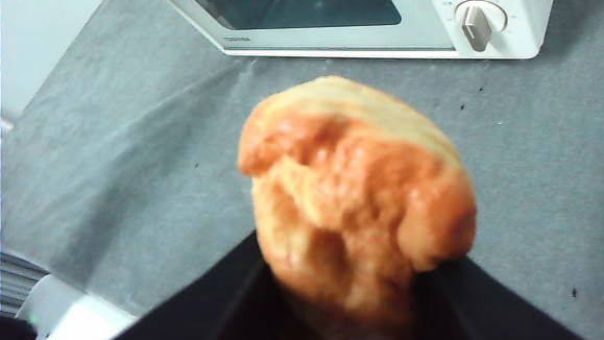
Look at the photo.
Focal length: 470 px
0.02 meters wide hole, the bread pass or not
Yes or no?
No
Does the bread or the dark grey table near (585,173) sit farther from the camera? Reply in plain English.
Comparing the bread with the dark grey table, the object at greater depth is the dark grey table.
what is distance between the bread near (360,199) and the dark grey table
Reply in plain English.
As the crow flies, the bread to the dark grey table is 0.300 meters.
